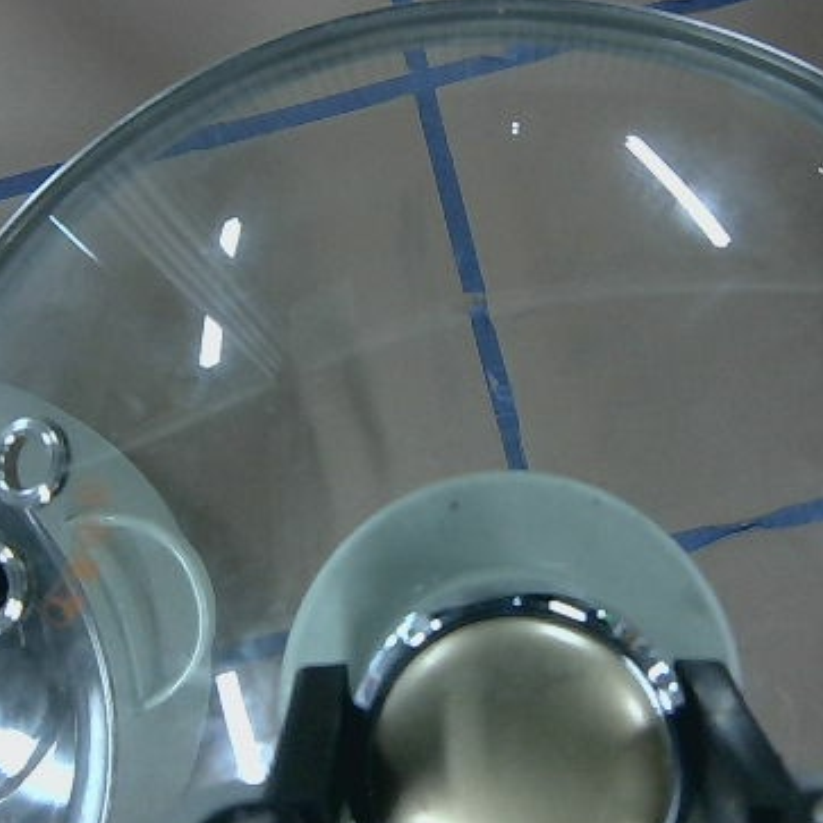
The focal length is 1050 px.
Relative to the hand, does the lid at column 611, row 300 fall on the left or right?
right
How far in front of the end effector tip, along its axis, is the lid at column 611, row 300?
319 millimetres
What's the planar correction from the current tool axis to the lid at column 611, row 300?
right by 68 millimetres; up by 42 millimetres
